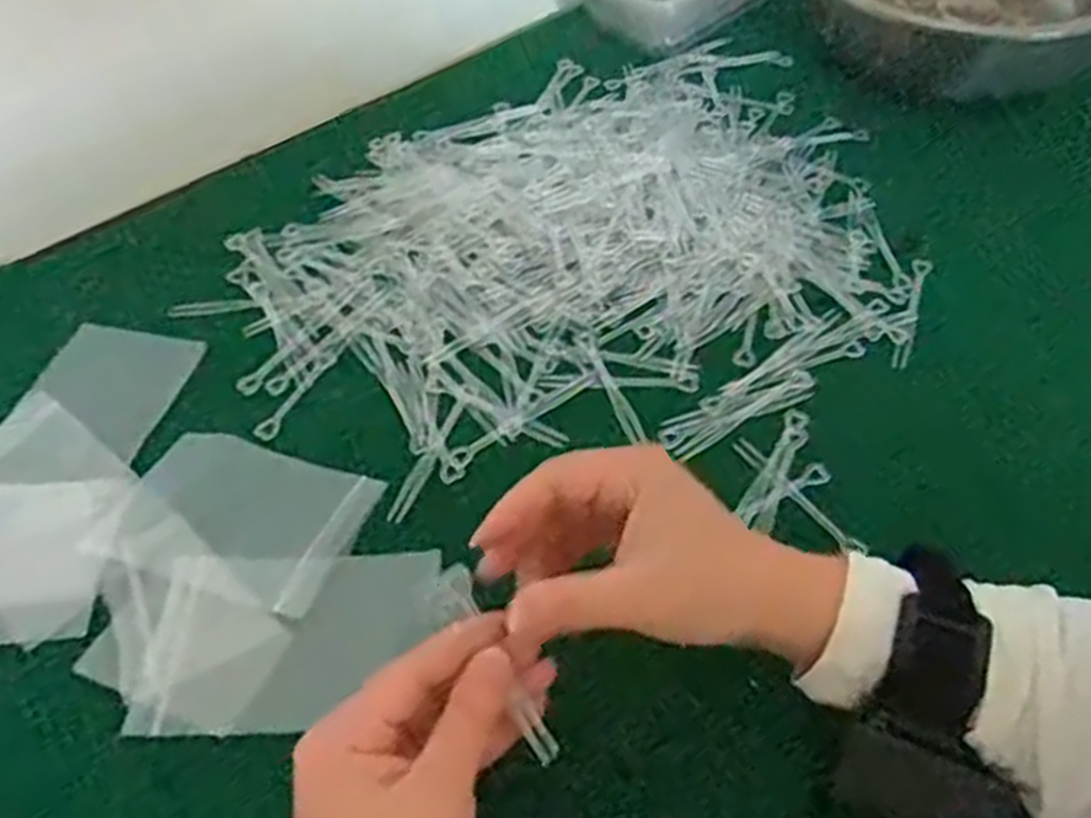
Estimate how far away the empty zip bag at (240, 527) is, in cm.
46.5
